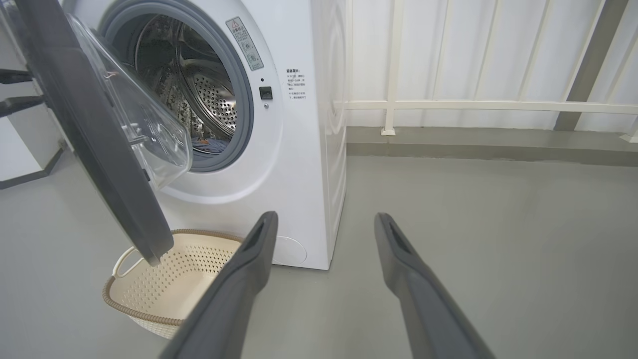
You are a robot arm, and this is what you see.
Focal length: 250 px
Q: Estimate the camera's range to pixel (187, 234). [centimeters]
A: 58.7
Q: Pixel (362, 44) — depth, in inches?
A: 40.2
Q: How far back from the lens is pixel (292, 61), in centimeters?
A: 36.3
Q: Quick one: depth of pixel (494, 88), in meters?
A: 1.023
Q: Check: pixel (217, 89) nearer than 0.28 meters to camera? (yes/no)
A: no
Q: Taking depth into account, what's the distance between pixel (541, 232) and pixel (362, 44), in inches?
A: 36.1
